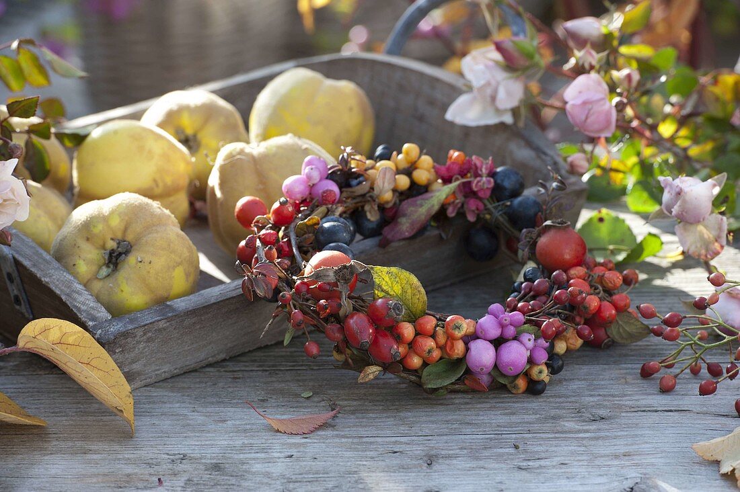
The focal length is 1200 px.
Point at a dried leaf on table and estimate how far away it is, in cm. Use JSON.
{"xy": [297, 421], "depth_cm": 60.2}
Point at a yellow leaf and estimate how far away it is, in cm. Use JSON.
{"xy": [80, 361], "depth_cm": 57.6}
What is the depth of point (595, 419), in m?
0.61
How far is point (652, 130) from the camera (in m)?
0.84
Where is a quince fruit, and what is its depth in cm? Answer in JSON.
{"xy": [128, 252], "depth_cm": 66.5}
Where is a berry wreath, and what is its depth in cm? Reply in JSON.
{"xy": [397, 298], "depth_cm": 60.5}
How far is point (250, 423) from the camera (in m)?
0.61
